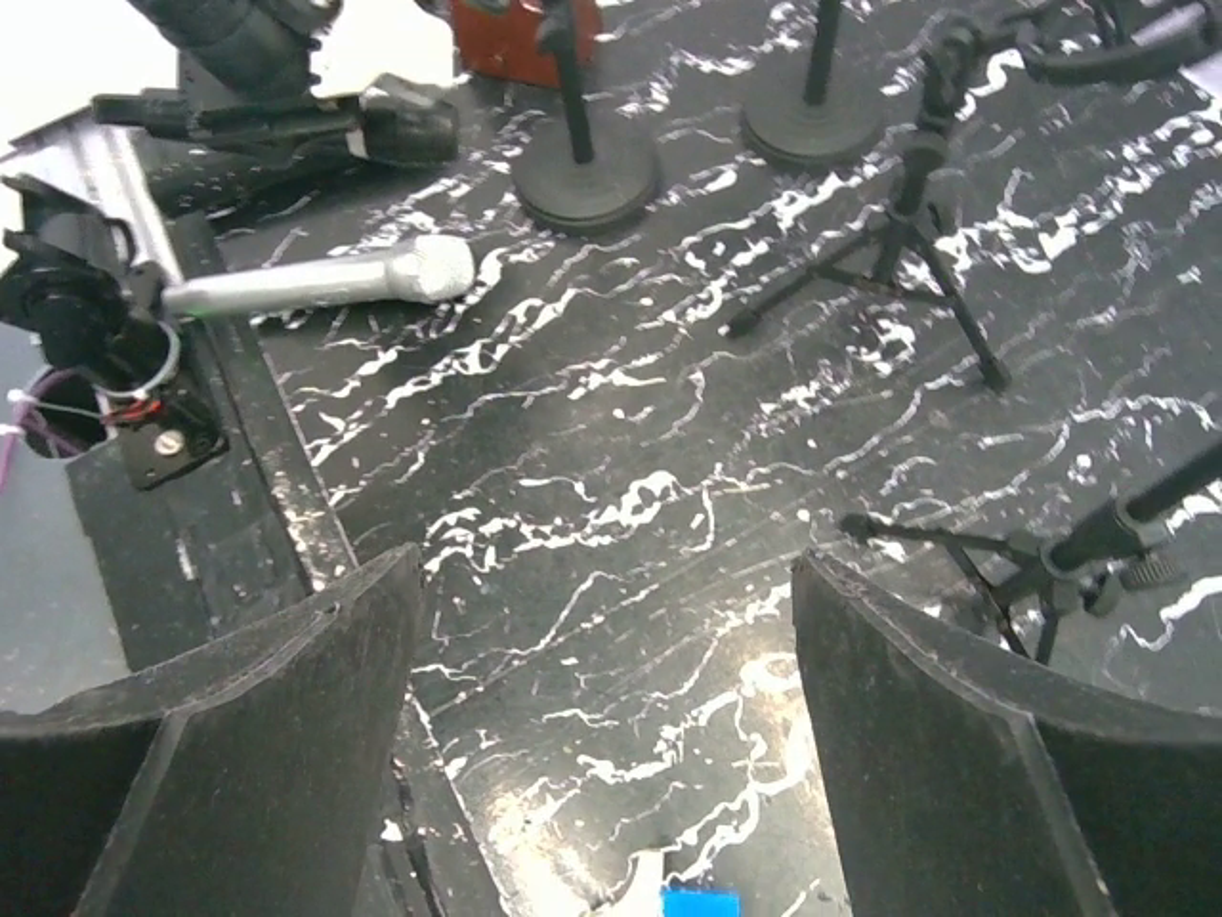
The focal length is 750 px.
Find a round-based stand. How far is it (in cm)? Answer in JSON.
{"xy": [566, 195], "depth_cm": 56.0}
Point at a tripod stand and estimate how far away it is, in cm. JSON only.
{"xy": [1110, 554], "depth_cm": 29.5}
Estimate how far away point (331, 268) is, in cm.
53.3
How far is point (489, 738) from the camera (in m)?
0.427
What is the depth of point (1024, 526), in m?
0.440
